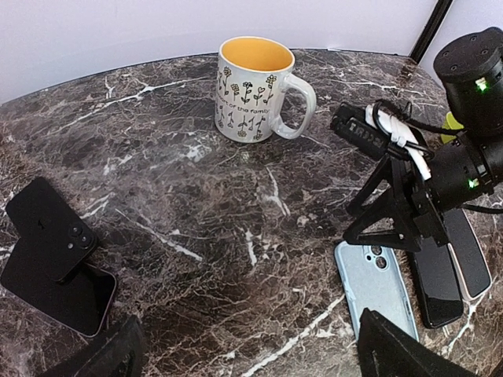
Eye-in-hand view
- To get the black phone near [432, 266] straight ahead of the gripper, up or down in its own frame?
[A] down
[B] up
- [A]
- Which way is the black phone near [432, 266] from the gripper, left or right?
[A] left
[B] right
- [B]
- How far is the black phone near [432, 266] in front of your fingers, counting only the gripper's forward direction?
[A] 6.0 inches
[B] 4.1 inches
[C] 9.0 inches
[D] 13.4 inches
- [A]
